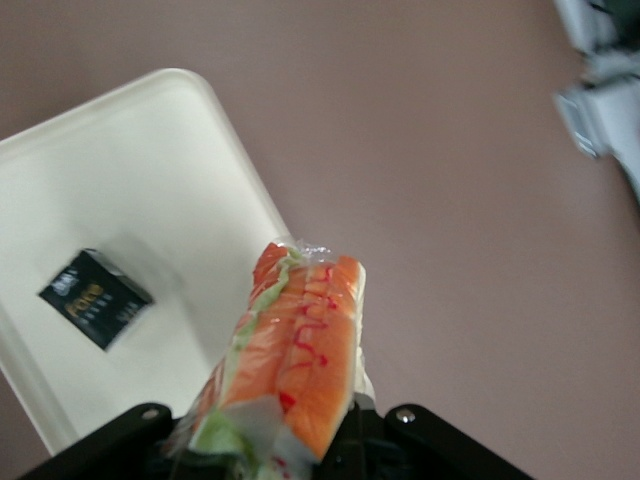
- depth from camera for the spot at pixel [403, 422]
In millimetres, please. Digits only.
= 105
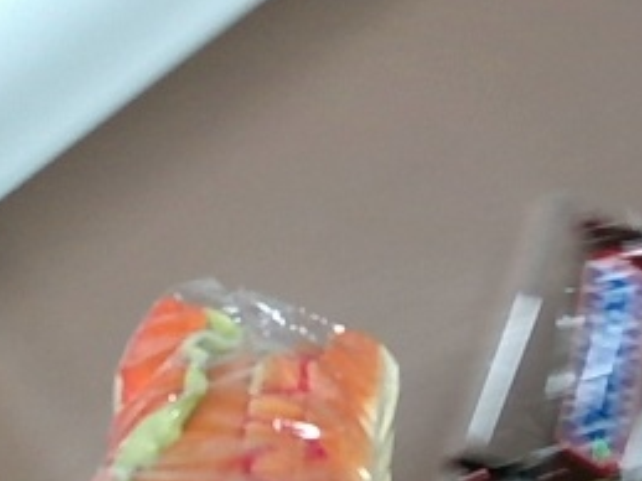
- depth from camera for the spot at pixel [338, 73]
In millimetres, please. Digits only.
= 520
